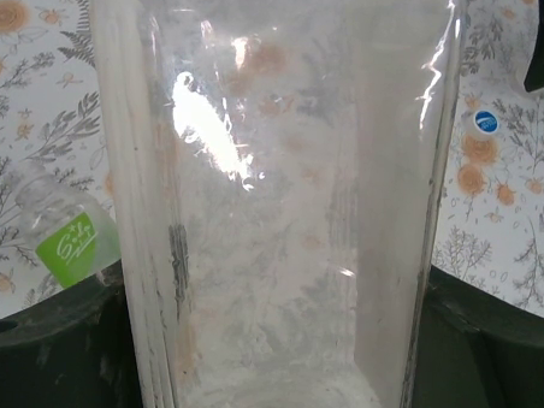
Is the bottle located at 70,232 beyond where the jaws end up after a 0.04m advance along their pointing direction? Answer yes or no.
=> yes
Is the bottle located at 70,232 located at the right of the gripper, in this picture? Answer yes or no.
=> no
